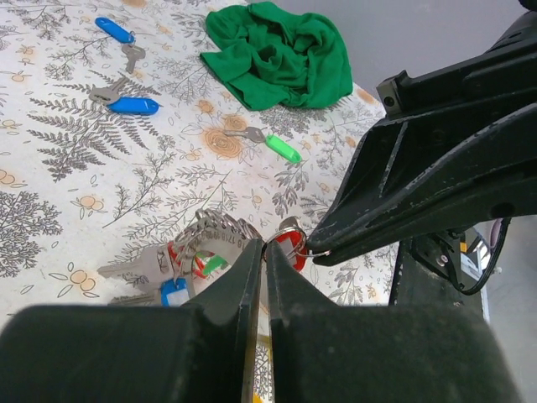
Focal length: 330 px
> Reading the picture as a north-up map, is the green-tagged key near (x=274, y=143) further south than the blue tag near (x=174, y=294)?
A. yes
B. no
B.
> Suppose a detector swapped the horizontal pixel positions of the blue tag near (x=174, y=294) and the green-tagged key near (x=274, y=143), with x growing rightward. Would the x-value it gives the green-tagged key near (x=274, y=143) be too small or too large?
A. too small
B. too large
A.
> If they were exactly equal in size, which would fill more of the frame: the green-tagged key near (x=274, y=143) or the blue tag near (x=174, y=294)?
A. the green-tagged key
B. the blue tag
B.
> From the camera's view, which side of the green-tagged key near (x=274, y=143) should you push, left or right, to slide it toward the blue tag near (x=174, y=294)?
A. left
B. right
B.
